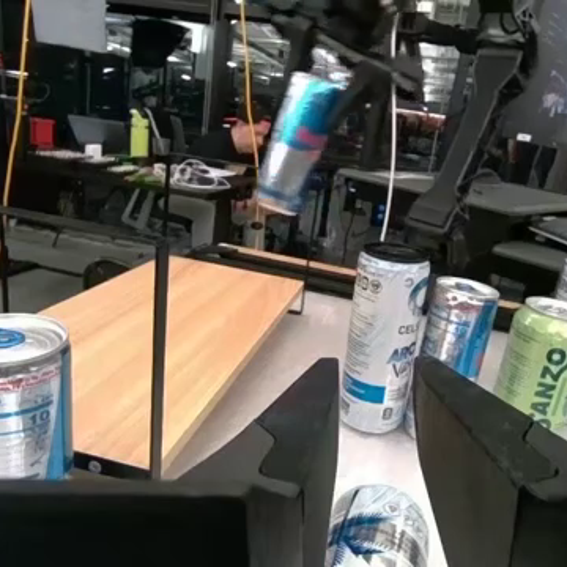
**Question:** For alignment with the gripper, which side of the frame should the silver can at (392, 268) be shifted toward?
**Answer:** left

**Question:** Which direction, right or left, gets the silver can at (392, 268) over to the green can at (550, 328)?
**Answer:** right

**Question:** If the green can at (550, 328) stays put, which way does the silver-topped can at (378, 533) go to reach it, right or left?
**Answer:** right

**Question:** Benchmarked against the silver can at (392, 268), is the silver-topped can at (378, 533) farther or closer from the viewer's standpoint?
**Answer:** closer

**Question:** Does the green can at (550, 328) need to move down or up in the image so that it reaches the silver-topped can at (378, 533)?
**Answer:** down

